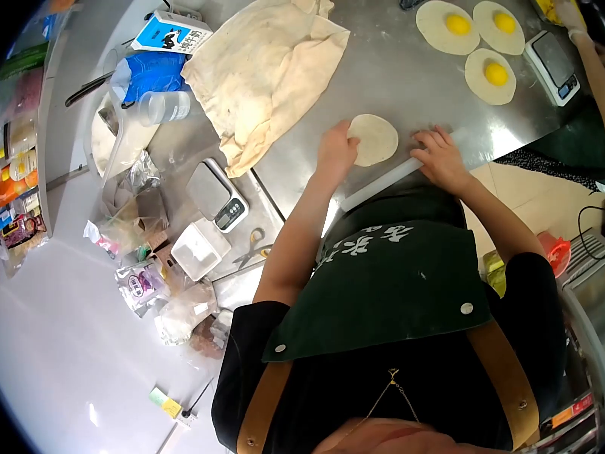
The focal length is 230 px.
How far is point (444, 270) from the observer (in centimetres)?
19.6

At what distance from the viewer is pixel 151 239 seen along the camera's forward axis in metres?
0.74

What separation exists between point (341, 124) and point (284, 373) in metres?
0.38

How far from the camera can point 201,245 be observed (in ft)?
2.62

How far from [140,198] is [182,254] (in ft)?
0.87

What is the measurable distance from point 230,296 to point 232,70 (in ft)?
2.60

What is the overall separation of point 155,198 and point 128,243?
7.25 inches

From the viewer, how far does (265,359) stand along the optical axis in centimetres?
20.5

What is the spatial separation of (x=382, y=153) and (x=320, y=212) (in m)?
0.19

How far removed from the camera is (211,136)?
57.2cm

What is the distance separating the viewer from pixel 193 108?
0.55 meters

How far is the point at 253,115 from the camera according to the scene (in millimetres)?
497

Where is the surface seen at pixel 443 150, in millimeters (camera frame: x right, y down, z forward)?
(261, -144, 359)

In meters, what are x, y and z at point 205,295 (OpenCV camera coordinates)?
(-0.380, 0.265, 0.825)

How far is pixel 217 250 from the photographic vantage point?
675 millimetres

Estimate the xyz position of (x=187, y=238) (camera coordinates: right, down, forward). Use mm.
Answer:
(-421, 40, 779)

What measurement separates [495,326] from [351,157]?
336 millimetres

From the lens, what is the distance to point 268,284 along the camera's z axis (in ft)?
1.19
